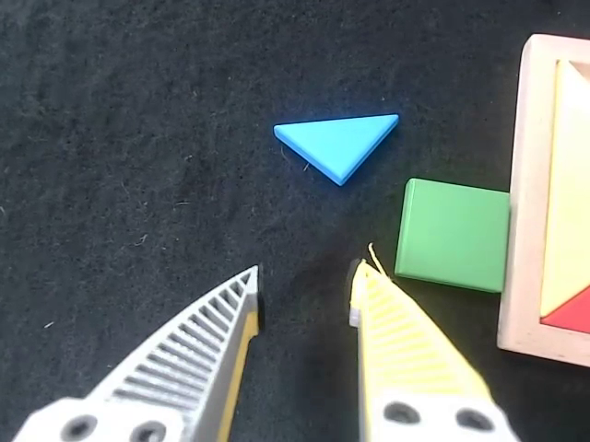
is the green wooden square over 2 cm wide
a: Yes
b: No

a

Depth to the light blue triangle, please.
a: 15.9 cm
b: 29.2 cm

a

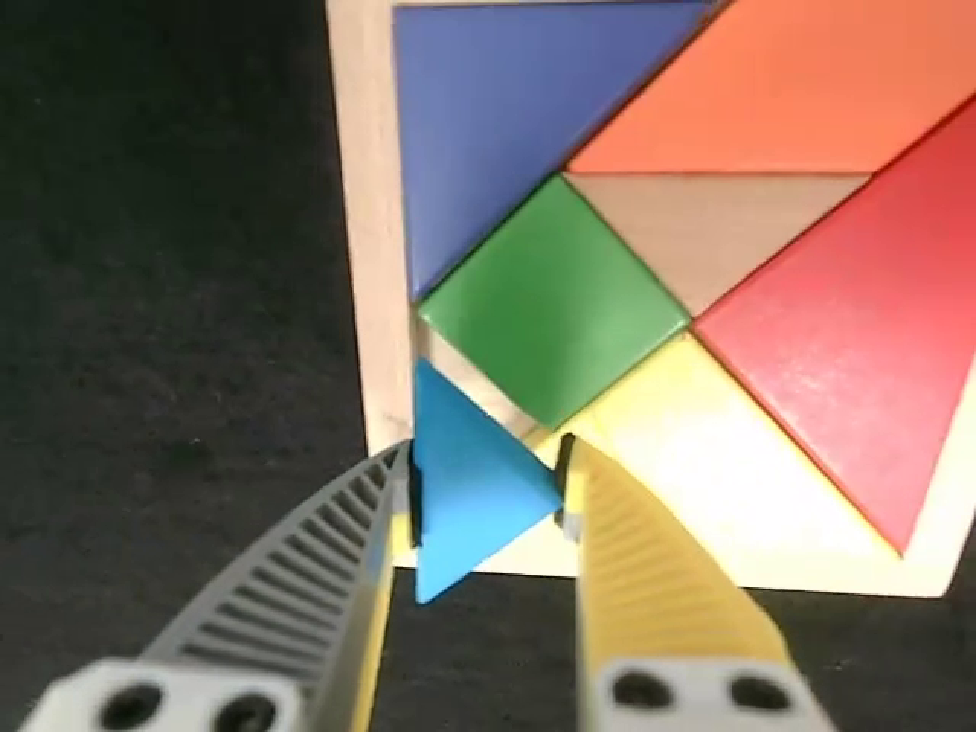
Depth to the light blue triangle, please.
a: 3.4 cm
b: 11.4 cm
c: 6.2 cm

b

